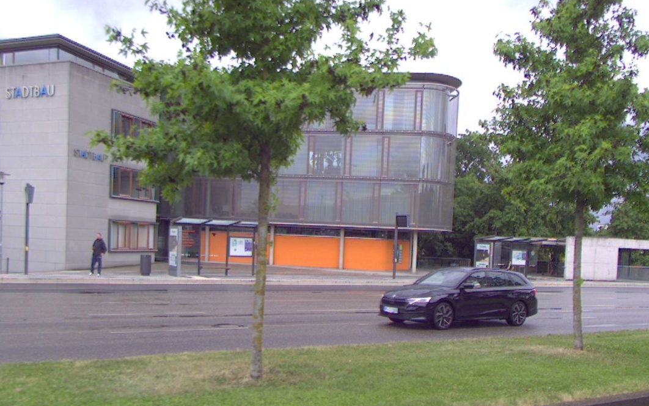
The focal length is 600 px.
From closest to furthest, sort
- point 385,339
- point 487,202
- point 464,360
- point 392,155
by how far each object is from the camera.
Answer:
point 464,360 → point 385,339 → point 392,155 → point 487,202

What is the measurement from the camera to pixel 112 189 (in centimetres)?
4155

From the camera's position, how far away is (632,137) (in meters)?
9.69

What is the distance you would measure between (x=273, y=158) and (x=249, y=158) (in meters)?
0.91

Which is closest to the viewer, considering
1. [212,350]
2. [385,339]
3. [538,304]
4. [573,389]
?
[573,389]

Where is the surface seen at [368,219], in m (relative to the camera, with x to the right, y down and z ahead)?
(3.15, 1.14, 43.64)

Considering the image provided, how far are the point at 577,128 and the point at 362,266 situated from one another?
35.4m

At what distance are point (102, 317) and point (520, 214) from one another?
167 feet

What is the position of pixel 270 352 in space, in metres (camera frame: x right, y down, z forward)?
(-0.80, 2.12, 8.73)

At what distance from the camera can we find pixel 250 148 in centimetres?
683

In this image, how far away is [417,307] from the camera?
14.3 metres

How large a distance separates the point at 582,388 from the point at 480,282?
854 cm

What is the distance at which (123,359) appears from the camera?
25.3ft

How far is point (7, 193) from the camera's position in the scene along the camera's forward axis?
34.8m

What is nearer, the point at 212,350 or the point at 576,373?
the point at 576,373

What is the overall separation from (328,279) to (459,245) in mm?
31007

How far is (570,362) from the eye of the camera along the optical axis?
830 cm

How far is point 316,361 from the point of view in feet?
25.7

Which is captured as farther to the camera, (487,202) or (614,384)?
(487,202)

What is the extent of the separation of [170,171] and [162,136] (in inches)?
27.7

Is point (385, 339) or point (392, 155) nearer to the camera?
point (385, 339)

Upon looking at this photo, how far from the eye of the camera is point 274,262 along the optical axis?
44.7 meters

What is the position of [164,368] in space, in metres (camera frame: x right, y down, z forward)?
(-1.97, 1.95, 7.22)
